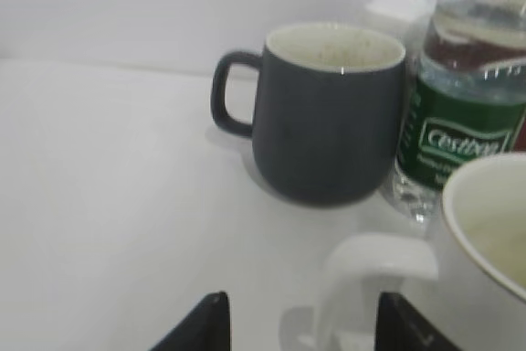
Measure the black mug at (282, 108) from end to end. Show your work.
Real size: about 12.2 cm
Opposite edges: (211, 99), (399, 123)
Size in the image = sqrt((399 - 211)^2 + (123 - 99)^2) = 190 px
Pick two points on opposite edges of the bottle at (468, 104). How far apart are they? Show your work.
Real size: about 5.5 cm
Opposite edges: (414, 87), (522, 122)
Size in the image = sqrt((522 - 414)^2 + (122 - 87)^2) = 114 px
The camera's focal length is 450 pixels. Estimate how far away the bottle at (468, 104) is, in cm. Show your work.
Depth = focal length * real size / size in the image = 450 * 5.5 / 114 = 21.7 cm
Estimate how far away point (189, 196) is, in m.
0.270
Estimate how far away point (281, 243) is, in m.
0.241
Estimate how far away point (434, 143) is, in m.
0.234
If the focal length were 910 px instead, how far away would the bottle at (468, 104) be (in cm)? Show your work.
Depth = focal length * real size / size in the image = 910 * 5.5 / 114 = 43.9 cm
